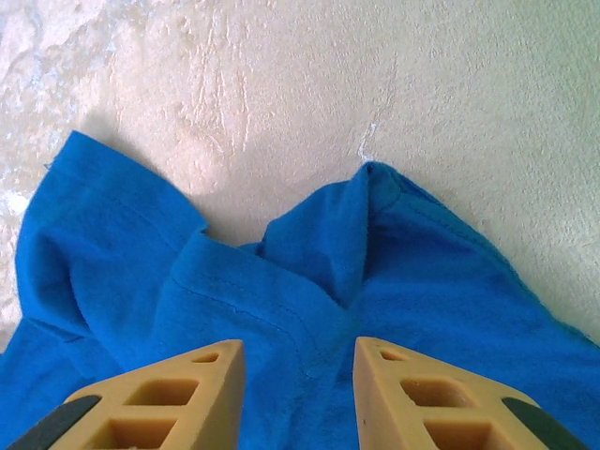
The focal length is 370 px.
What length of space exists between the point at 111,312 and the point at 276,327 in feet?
0.234

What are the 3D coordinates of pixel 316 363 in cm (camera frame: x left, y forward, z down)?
(-0.6, 12.1, 4.6)

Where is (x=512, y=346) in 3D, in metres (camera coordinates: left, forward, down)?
(-0.066, 0.113, 0.038)

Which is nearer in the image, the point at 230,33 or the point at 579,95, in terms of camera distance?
the point at 579,95

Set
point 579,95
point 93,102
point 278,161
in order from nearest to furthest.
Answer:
point 579,95 < point 278,161 < point 93,102

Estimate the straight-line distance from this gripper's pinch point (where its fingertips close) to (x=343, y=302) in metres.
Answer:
0.029

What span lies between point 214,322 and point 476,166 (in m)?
0.100

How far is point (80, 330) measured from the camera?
0.152 metres

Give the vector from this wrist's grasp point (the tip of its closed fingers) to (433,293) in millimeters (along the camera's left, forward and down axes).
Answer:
(-42, 23, -11)

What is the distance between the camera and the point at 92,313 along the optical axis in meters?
0.146

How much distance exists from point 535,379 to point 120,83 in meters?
0.196

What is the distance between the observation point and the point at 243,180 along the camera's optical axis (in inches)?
5.84

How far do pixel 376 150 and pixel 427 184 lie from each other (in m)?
0.021

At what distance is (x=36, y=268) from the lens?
0.147 m

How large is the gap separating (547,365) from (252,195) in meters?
0.114

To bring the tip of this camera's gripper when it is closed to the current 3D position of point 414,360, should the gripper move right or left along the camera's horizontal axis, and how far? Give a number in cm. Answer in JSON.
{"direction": "right", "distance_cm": 2.4}

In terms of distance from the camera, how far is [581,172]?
0.109 metres

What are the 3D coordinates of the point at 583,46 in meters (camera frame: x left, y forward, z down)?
(-0.083, 0.106, -0.051)

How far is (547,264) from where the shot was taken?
114 mm

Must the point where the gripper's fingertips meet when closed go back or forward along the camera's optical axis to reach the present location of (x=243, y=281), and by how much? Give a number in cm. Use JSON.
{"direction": "forward", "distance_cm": 2.9}

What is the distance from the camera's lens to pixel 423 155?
124mm

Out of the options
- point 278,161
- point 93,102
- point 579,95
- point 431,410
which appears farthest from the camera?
point 93,102

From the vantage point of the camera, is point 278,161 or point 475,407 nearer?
point 475,407

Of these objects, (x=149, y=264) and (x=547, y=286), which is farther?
(x=149, y=264)

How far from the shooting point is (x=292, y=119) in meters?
0.139

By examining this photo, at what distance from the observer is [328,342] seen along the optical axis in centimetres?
11.9
